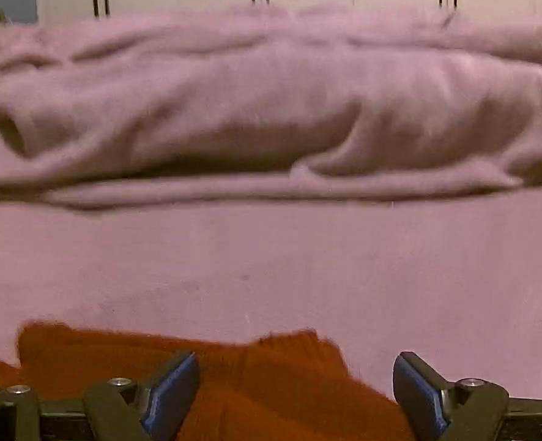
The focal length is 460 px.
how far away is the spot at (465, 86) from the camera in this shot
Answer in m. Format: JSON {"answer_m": 0.357}
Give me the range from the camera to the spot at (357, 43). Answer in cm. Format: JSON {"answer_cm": 49.9}
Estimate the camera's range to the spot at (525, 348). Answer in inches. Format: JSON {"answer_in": 7.3}
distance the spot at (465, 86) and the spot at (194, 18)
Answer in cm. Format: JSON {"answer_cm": 48.4}
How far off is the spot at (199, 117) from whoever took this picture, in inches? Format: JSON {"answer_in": 14.9}
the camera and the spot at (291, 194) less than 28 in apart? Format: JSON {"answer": true}
